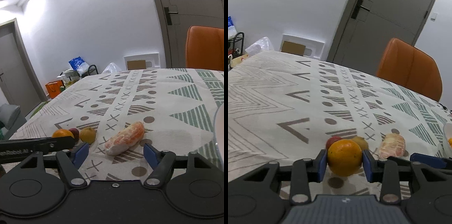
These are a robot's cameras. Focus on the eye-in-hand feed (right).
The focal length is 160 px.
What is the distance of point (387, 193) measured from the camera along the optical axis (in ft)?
0.202

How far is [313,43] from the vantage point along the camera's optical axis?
1473mm

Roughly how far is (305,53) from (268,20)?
0.568 meters

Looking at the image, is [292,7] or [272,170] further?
[292,7]

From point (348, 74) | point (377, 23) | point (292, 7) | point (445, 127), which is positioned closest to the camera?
point (445, 127)

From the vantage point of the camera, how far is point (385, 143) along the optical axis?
22.6cm

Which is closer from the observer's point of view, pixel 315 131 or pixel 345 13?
pixel 315 131

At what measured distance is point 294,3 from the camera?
1208mm

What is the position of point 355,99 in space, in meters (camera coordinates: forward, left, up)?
(0.317, -0.031, 0.025)

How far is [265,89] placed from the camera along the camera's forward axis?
24.7 cm

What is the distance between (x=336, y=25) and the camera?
1.401 metres

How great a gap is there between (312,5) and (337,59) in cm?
66.0

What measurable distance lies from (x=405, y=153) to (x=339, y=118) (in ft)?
0.404

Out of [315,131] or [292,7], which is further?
[292,7]

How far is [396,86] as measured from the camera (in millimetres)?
486

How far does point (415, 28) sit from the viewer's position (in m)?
1.424

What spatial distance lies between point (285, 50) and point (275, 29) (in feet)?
0.896

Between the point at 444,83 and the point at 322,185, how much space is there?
1331mm

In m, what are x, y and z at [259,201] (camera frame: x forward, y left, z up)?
(0.051, 0.035, -0.038)

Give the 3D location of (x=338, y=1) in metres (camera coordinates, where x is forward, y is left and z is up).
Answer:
(1.242, 0.028, 1.099)

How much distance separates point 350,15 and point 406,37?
2.240ft

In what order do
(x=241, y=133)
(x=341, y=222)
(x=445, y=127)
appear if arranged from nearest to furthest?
(x=341, y=222)
(x=241, y=133)
(x=445, y=127)

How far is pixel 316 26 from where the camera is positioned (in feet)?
4.563
